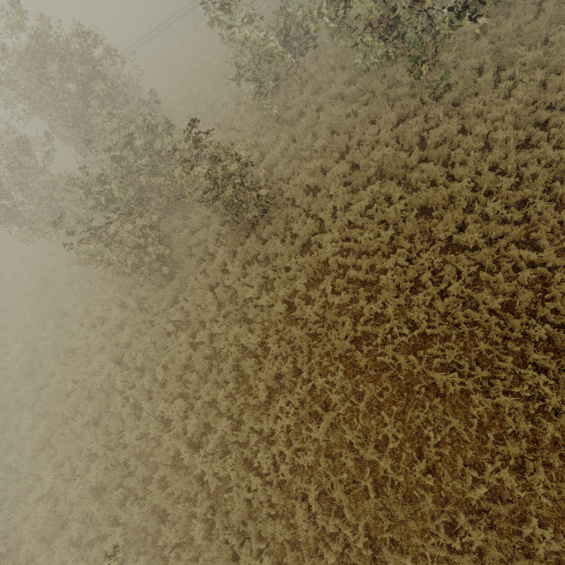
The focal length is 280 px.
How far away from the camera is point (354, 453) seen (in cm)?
703

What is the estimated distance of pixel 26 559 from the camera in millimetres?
9148

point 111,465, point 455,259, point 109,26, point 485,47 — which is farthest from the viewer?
point 109,26

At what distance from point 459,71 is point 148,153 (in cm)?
1240

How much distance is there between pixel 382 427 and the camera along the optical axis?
23.2 feet

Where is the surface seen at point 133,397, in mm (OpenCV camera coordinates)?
(-5475, 4241, 10398)

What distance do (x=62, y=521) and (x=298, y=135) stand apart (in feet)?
55.8

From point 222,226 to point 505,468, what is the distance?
11642mm

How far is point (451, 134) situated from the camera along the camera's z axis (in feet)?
31.3

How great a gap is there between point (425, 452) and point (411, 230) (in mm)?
5965

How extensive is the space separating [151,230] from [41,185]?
734 cm

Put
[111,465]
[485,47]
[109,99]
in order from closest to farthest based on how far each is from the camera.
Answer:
1. [111,465]
2. [485,47]
3. [109,99]

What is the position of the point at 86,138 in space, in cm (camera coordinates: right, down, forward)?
(-861, -636, 1245)

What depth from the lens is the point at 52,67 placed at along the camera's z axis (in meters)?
10.5

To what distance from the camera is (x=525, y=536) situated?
5246mm

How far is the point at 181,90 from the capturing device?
18641mm

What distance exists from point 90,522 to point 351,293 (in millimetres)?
10588

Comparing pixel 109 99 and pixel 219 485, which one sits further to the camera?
pixel 109 99

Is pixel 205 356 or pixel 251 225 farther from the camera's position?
pixel 251 225

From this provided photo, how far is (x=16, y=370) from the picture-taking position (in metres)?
13.4

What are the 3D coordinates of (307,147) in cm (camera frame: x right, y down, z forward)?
(107, -572, 1201)

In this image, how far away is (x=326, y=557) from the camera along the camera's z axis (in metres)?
6.10

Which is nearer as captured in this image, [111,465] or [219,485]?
[219,485]
